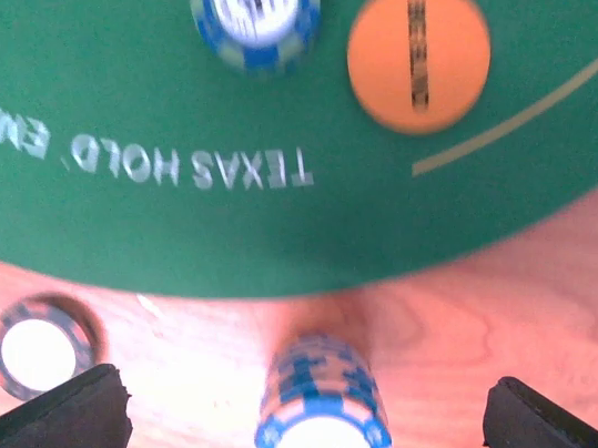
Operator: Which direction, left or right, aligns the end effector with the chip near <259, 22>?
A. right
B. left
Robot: B
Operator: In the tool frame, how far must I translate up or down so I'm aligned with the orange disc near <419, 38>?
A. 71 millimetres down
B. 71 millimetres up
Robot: B
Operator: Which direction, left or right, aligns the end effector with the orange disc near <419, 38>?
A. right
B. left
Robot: A
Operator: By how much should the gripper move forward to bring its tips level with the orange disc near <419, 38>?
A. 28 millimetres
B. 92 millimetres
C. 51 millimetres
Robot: B
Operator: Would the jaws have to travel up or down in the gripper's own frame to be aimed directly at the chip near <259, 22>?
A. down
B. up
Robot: B
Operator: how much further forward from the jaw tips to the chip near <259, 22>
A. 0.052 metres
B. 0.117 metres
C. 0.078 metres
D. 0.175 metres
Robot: C
